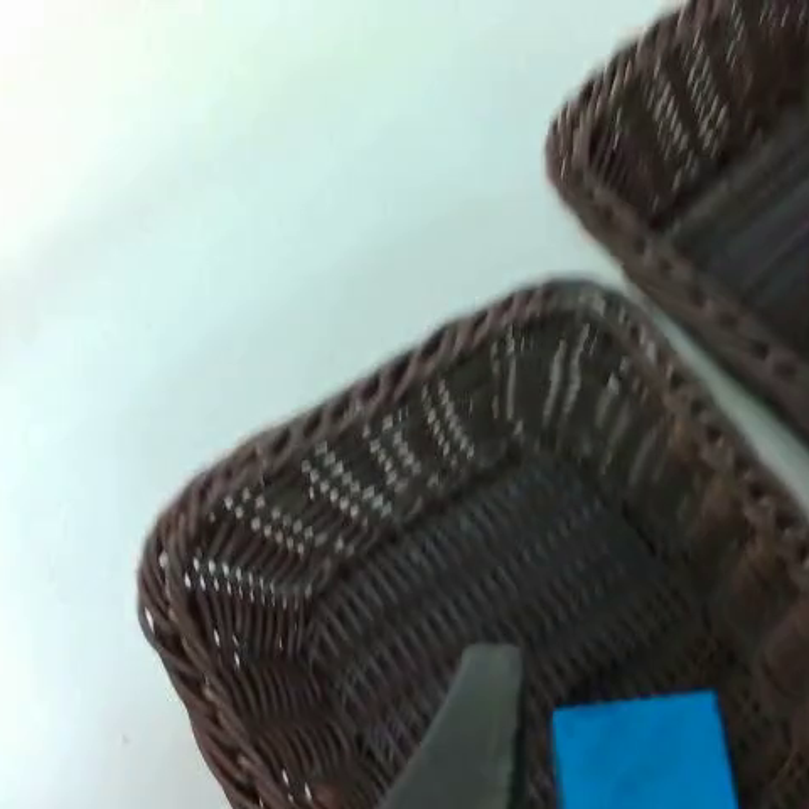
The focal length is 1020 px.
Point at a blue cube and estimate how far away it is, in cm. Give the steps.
Position in the image: (639, 754)
Endpoints: (556, 769), (725, 749)
Apparent span = sqrt((725 - 556)^2 + (769 - 749)^2) = 170 px
Real span ≈ 5.0 cm
Distance = focal length * real span / apparent span = 1020 * 5.0 / 170 = 30.0 cm
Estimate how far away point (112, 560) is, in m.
0.390
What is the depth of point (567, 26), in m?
0.472
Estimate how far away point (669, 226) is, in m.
0.418
